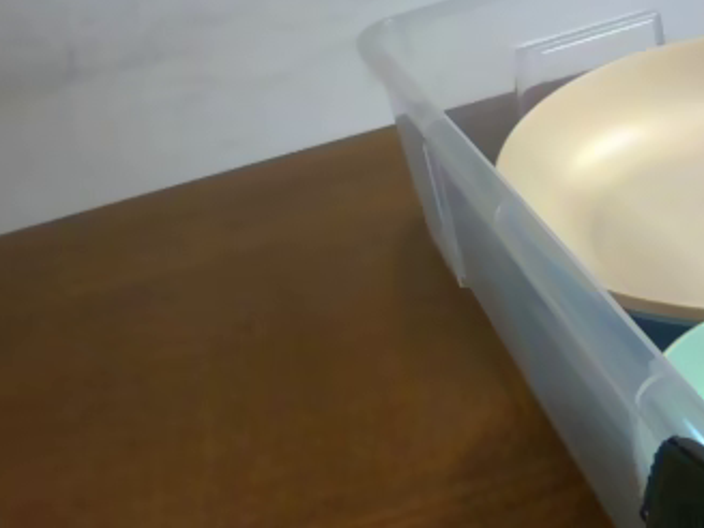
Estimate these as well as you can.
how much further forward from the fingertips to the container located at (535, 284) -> 92 mm ahead.
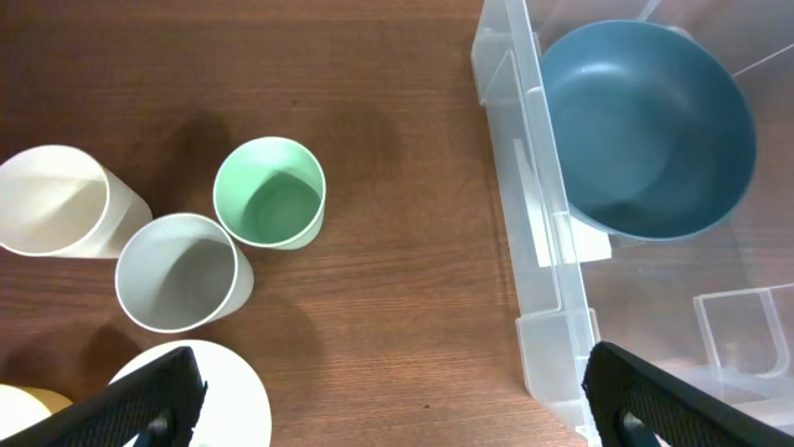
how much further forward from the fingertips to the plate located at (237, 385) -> 140 mm ahead.
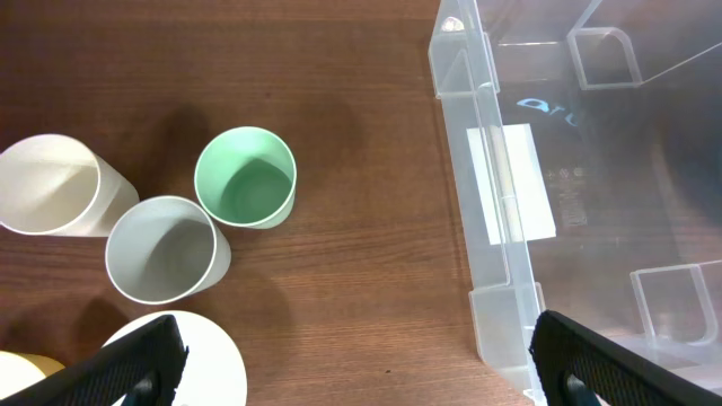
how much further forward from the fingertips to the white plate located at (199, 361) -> 150 mm ahead.
